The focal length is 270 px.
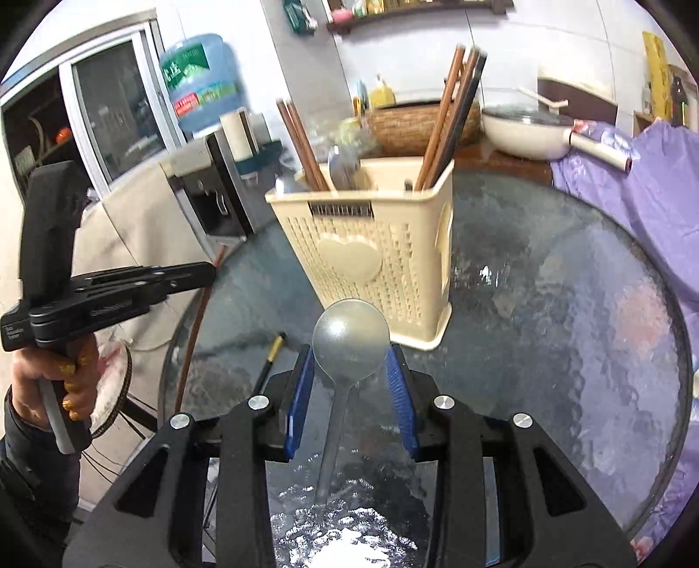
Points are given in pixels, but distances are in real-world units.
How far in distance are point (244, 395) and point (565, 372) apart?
320 millimetres

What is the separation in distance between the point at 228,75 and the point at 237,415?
3.616 ft

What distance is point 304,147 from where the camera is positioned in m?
0.238

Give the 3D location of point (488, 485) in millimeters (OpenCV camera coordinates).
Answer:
(103, 150, 136)

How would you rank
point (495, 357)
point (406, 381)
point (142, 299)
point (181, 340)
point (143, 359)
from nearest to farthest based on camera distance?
point (406, 381) < point (142, 299) < point (495, 357) < point (181, 340) < point (143, 359)

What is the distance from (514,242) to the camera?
32.9 centimetres

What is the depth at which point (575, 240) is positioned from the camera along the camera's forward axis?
0.295 m

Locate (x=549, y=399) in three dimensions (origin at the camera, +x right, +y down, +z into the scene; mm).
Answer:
(172, 100, 166)

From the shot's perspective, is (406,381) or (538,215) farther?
(538,215)

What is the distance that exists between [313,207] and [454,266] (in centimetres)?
21.2

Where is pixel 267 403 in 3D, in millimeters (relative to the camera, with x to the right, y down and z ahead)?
(-26, 39, 78)

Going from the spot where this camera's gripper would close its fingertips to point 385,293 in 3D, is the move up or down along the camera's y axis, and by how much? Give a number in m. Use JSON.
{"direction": "up", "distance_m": 0.027}

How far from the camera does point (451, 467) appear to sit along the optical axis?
50 millimetres

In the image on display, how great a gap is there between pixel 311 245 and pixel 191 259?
108.6cm

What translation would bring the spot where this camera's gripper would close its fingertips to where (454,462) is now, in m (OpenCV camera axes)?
(0.025, 0.008, -0.078)

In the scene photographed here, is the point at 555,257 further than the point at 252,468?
Yes

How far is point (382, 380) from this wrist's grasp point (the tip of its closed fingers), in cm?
12.1

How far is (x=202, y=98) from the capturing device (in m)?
0.666

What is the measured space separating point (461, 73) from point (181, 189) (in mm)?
1159

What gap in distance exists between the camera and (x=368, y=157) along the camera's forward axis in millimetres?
801

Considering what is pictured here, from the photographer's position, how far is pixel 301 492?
16.5 centimetres

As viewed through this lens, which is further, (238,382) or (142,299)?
(238,382)

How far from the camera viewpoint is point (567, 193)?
0.397m

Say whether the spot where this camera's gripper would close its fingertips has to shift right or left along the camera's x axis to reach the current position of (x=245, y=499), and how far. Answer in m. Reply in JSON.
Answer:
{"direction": "left", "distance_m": 0.024}

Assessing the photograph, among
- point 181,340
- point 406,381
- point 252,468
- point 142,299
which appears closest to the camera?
point 252,468

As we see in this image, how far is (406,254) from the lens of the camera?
0.587 feet

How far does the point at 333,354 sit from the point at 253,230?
937mm
